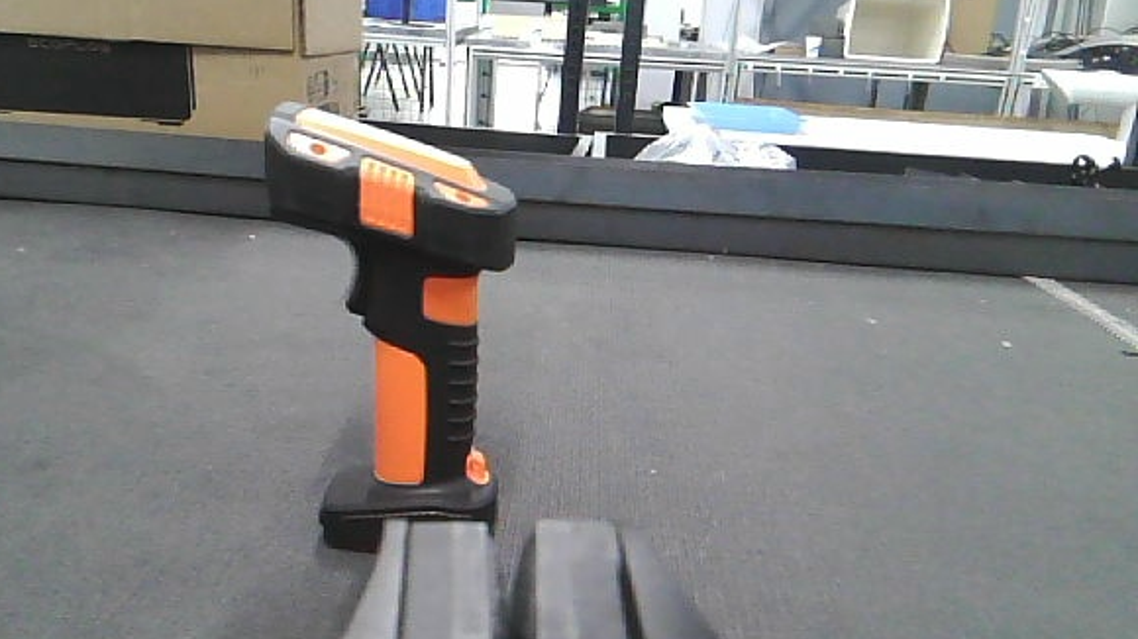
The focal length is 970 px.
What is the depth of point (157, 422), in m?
0.533
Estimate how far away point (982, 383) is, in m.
0.649
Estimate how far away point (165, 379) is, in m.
0.588
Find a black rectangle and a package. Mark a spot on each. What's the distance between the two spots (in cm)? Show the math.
Black rectangle: pixel (2, 71), depth ≈ 97.3 cm
Package: pixel (71, 8), depth ≈ 94.3 cm
Offset in the image plane ≈ 9.7 cm
Depth offset = 97.3 − 94.3 = 3.0 cm
Straight-line distance = √(offset in the image plane² + depth offset²) = √(9.7² + 3.0²) = 10.2 cm
